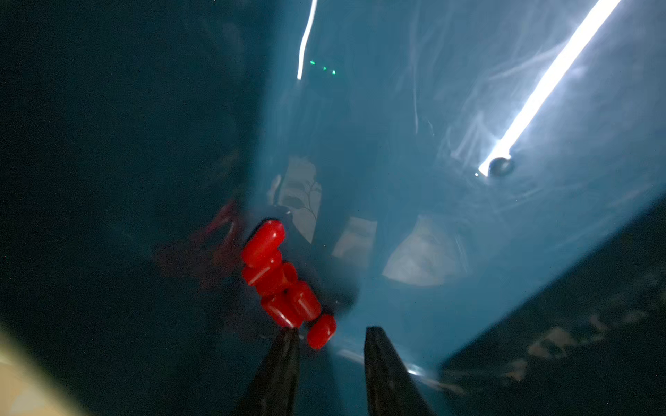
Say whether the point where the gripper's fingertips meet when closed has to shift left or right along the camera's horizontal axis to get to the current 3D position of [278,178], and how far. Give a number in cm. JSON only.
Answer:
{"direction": "left", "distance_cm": 2.0}

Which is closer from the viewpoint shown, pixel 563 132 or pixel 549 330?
pixel 563 132

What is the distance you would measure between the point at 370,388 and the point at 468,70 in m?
0.103

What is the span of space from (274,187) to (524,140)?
80 mm

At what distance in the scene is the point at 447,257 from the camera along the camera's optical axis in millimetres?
89

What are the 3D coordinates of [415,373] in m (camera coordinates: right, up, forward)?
(0.044, -0.082, 0.123)

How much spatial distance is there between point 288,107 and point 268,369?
7.6 centimetres

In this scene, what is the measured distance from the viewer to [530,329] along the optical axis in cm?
9.9

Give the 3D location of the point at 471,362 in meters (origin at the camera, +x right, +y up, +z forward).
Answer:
(0.070, -0.072, 0.115)

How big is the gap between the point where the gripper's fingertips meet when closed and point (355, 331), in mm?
29

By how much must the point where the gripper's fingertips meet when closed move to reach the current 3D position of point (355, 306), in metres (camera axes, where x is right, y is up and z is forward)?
(0.011, 0.006, 0.016)

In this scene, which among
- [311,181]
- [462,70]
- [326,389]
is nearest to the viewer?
[462,70]

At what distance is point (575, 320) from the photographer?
0.090m

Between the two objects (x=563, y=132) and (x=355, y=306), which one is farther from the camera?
(x=355, y=306)

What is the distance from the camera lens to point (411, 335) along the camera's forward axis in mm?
114

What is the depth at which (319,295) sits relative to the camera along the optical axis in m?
0.112

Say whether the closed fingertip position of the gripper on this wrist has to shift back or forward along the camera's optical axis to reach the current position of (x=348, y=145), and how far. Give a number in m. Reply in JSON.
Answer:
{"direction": "back", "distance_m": 0.021}

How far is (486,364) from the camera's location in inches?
4.47

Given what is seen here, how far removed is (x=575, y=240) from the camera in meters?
0.077

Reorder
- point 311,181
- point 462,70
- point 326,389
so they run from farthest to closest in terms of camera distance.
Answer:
point 326,389 > point 311,181 > point 462,70

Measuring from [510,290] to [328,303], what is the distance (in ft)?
0.251

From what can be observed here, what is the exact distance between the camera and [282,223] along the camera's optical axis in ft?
0.310

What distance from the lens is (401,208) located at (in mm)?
83

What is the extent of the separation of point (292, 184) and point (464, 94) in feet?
0.194

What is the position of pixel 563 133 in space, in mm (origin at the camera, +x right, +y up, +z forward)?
(63, 19, 63)

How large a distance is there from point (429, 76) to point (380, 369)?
0.083m

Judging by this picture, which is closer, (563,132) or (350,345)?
(563,132)
